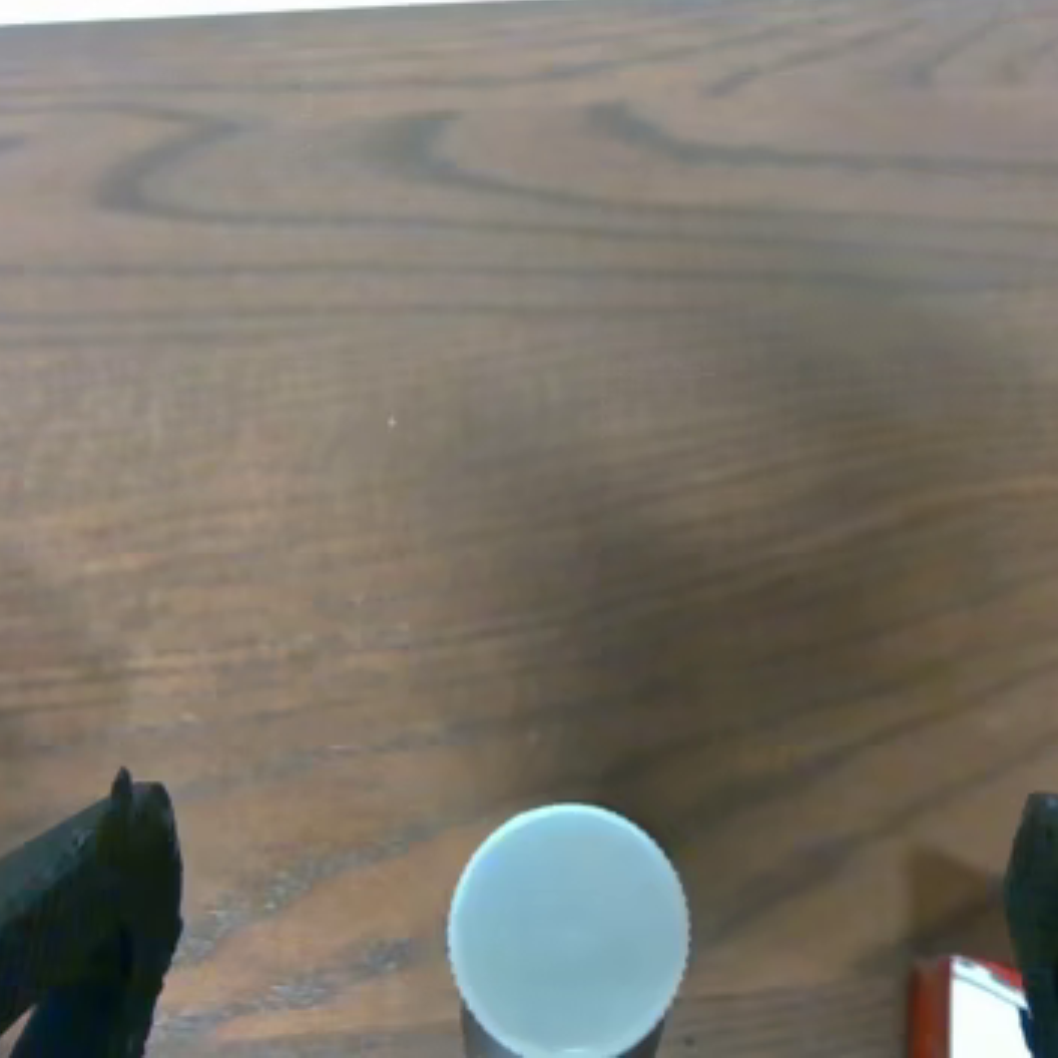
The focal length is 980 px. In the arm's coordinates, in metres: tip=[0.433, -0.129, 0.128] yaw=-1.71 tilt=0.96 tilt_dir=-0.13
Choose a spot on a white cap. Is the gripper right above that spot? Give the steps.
White cap: pixel (572, 906)
Where the gripper would land: (592, 912)
Error right in the picture ≈ -0.002 m
Error up in the picture ≈ 0.001 m
Picture right, in the arm's axes = (cos(yaw), sin(yaw)) = (cos(-1.71), sin(-1.71)) = (-0.139, -0.990)
Picture up, in the arm's axes = (-sin(yaw), cos(yaw)) = (0.990, -0.139)
Move = error right × picture right + error up × picture up = -0.002 × (-0.139, -0.990) + 0.001 × (0.990, -0.139) = (0.001, 0.002) m
Target = tip + move = (0.433, -0.129) + (0.001, 0.002) = (0.434, -0.127) m
Length of the move = √(0.001² + 0.002²) = 0.002 m
Lined up (within 0.02 m)? 0.002 < 0.02, so yes
